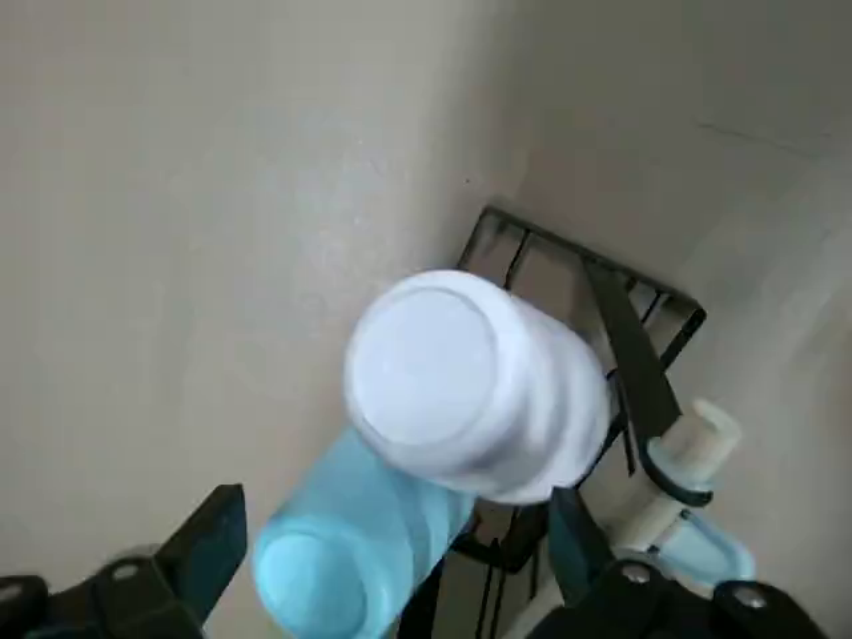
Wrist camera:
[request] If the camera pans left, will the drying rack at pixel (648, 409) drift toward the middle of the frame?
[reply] No
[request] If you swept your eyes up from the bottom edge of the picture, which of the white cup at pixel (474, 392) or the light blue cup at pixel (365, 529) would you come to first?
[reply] The light blue cup
